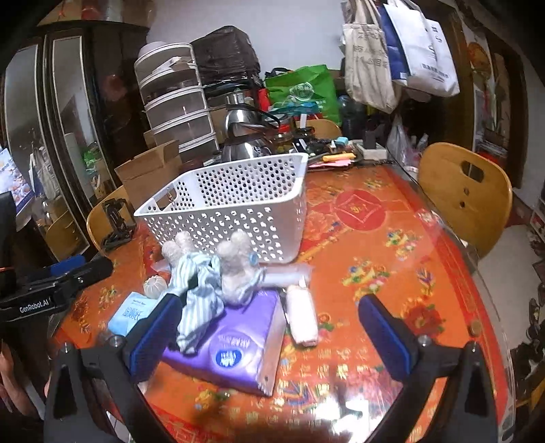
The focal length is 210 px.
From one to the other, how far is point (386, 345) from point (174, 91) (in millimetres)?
804

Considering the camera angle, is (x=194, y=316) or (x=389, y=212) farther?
(x=389, y=212)

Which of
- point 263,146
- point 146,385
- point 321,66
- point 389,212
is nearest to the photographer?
point 146,385

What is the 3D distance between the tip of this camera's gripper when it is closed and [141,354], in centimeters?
8.6

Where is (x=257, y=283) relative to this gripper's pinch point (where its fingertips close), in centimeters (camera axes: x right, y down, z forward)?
(-1.3, 0.9, 6.3)

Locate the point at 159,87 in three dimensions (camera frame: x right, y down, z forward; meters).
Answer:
(-0.425, -0.565, 0.577)

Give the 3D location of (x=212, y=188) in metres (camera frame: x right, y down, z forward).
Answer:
(-0.139, -0.109, 0.487)

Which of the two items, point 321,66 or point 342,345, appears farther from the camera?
point 321,66

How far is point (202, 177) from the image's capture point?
0.475 metres

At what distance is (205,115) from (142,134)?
75.0 cm

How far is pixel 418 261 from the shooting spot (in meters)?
0.267

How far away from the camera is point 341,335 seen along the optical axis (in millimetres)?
215

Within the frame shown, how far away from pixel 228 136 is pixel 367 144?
468 millimetres

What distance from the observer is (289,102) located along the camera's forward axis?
97.4 centimetres

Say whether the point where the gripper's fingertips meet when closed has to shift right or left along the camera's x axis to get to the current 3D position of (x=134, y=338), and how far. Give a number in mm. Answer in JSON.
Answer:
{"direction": "left", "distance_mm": 57}

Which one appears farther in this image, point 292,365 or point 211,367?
point 292,365

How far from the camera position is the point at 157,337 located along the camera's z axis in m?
0.077

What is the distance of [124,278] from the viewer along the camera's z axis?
381mm

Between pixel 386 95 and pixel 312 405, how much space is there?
911 millimetres

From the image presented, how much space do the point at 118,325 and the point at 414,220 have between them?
0.557 m

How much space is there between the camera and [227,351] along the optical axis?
0.153 m

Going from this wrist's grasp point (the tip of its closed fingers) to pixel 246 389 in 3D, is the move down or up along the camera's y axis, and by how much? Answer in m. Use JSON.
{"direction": "down", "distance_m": 0.111}

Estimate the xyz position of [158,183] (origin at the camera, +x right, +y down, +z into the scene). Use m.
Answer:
(-0.353, -0.160, 0.587)

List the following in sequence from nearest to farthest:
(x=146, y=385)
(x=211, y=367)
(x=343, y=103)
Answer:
(x=211, y=367) < (x=146, y=385) < (x=343, y=103)

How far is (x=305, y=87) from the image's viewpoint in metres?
0.903

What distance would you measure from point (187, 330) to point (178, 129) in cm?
70.3

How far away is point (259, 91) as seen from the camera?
103.1 cm
